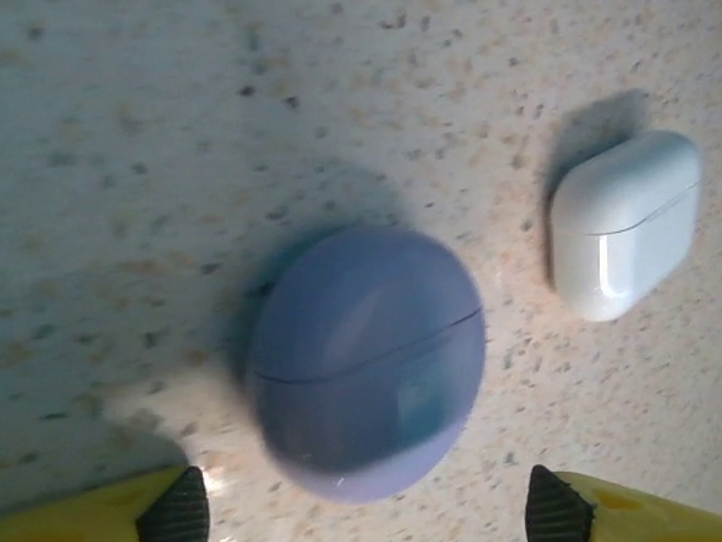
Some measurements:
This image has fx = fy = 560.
How broad is the lid near <632, 181>?
Answer: ~20 millimetres
How far into the scene is the lid near <632, 181>, counting from the camera?
Answer: ~137 millimetres
